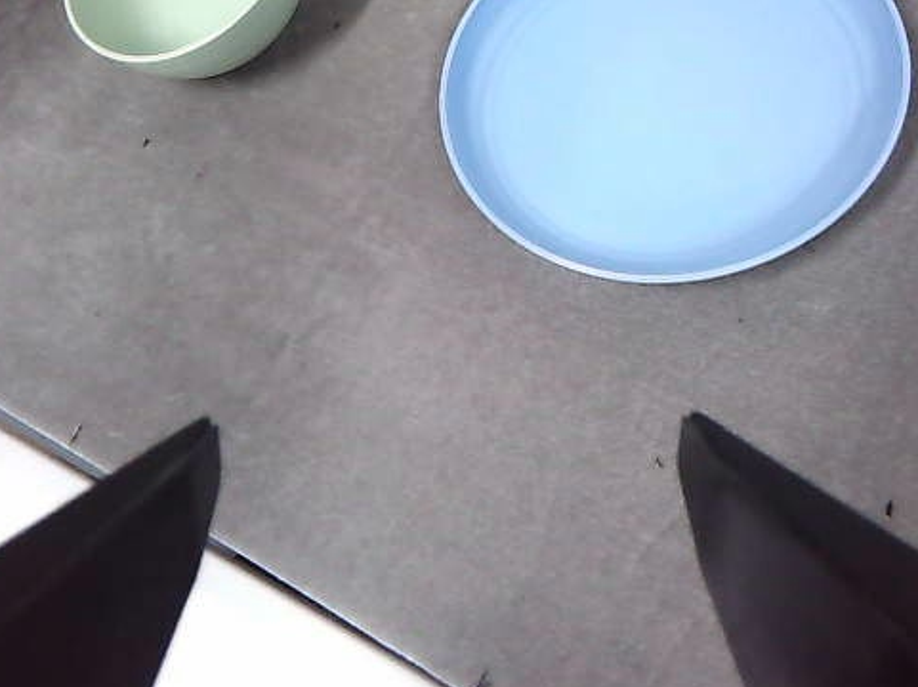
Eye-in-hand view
Suppose a robot must pull the blue plate at pixel [676, 79], not push it, so it lines up with the image centre. Which side of the blue plate at pixel [676, 79] should the gripper hold, left or right?
1: left
2: right
1
A person stands in front of the camera, facing it. Which of their hands, left or right, is farther from the blue plate at pixel [676, 79]?
1: right
2: left
1
